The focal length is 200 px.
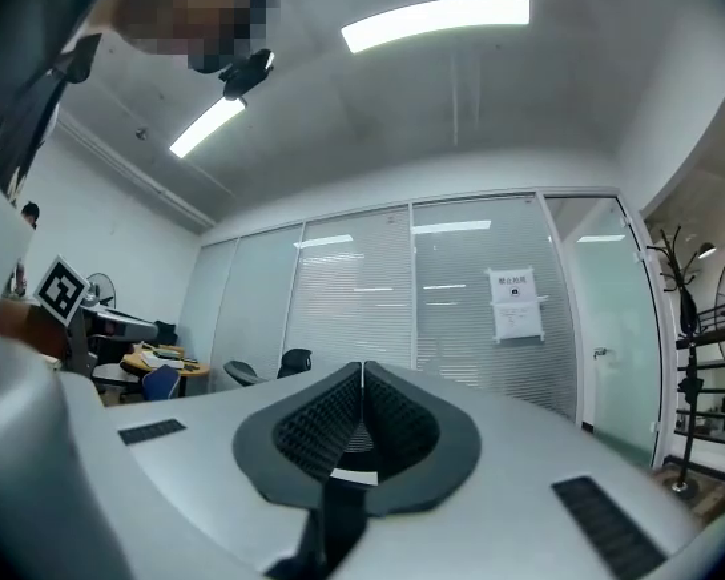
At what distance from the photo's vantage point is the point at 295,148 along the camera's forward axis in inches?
82.34

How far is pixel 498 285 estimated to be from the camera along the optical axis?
45.63 inches

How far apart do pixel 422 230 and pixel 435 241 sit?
0.135m

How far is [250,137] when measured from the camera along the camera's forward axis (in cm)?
191.0

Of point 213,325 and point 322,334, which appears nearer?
point 322,334

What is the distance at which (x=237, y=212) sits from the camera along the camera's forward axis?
7.752 ft

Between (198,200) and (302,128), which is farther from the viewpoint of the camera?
(198,200)

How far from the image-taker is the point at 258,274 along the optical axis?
1.872m

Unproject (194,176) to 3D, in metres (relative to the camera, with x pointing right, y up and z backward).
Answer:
(-2.389, 1.542, -2.093)

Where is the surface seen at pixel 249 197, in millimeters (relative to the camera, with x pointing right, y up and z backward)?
(-1538, 1218, -2339)

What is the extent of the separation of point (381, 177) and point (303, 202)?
833 mm

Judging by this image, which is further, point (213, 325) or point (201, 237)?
point (201, 237)

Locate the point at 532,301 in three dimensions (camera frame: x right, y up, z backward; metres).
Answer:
(1.081, -0.094, -1.053)

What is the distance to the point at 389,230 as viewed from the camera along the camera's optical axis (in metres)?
1.534

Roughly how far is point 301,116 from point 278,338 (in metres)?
2.319

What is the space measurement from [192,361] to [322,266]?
6.061 feet

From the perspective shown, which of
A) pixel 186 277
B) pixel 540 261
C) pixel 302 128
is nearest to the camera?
pixel 540 261

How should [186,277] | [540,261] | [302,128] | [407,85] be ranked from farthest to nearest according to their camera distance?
[186,277] → [302,128] → [407,85] → [540,261]

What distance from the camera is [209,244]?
7.961ft

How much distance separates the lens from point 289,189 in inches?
81.59

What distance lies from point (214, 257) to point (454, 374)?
2885mm

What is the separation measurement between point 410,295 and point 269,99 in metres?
2.466

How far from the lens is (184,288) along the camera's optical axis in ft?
7.678
